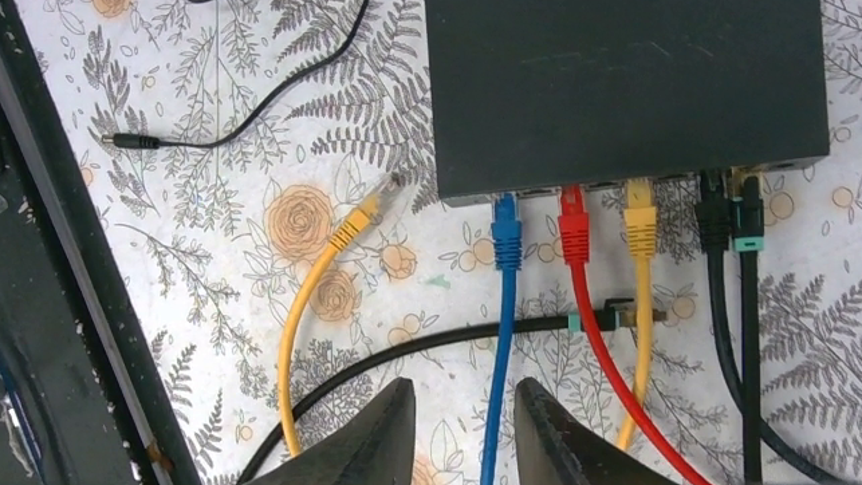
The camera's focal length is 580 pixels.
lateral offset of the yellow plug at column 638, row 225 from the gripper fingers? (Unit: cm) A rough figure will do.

Best guess: 7 cm to the right.

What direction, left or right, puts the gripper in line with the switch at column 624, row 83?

The switch at column 624, row 83? right.

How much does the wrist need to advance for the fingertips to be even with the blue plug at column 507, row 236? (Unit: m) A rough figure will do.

About 0.11 m along the axis.

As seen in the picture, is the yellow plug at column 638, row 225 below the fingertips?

No.

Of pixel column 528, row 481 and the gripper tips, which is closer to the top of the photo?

The gripper tips are closer to the top edge than pixel column 528, row 481.

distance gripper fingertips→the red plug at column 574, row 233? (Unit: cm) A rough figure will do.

Around 13 cm to the red plug at column 574, row 233.

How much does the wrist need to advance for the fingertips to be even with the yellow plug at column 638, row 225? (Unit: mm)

Around 107 mm to go.

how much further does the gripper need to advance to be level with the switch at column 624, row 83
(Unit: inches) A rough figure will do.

Roughly 6 in.

